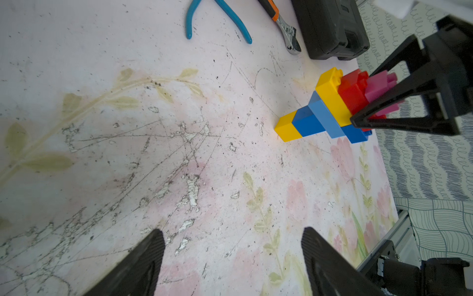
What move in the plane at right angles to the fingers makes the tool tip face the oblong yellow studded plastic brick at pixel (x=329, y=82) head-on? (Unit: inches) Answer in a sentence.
Translate 4.4 in to the right and 2.4 in up.
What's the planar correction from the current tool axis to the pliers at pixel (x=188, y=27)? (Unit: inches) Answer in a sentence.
To center the pliers at pixel (x=188, y=27) on the tool axis, the gripper moves 2.5 in to the left and 4.7 in up.
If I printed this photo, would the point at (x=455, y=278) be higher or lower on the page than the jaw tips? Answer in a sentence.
In the photo, the point at (x=455, y=278) appears lower than the jaw tips.
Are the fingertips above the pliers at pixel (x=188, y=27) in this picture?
No.
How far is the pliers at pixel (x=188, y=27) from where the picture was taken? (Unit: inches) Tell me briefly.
Maybe 9.1 in.
